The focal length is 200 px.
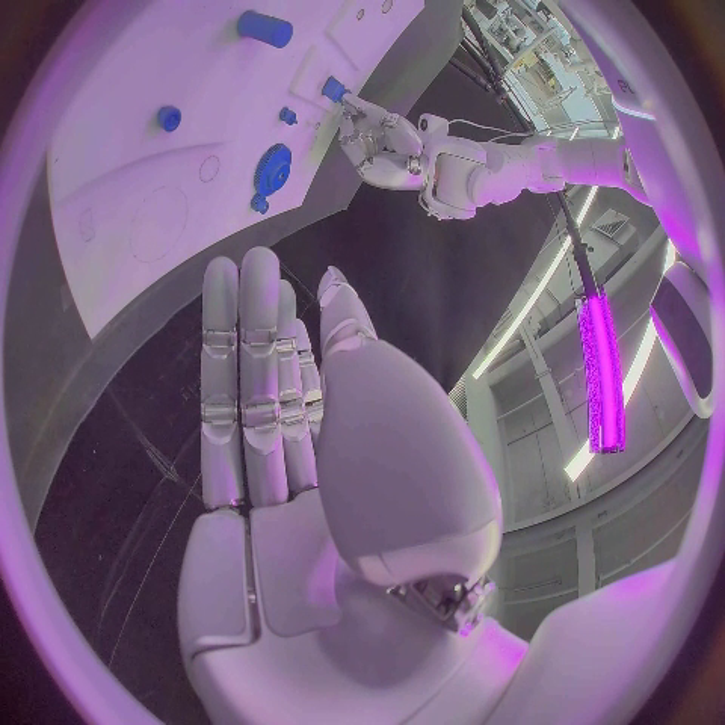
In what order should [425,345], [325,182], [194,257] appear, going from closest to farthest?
[194,257], [325,182], [425,345]

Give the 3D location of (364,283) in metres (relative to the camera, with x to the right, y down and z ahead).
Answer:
(0.053, -0.348, 1.093)

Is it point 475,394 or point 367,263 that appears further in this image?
point 475,394

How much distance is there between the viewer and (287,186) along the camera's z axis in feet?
0.905

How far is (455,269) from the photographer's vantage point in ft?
3.366

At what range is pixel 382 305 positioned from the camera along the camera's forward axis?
1.145 metres

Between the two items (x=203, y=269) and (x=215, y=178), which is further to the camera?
(x=203, y=269)

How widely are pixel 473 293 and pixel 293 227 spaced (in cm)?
107.7

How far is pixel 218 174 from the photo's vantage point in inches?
5.52

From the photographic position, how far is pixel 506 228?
35.07 inches

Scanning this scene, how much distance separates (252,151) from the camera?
16.0 cm

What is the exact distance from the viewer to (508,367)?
2294 millimetres

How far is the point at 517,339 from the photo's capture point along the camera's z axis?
2.252 metres

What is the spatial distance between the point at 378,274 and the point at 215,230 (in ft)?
3.145

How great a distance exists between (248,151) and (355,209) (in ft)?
2.920

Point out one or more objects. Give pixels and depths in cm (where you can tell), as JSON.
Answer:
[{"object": "thin pale strip light", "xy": [524, 311], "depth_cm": 182.1}, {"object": "glowing magenta light bar", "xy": [598, 373]}]

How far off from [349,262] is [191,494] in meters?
1.079

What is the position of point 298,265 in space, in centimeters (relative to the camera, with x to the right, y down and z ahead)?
(-31.3, -42.7, 104.8)
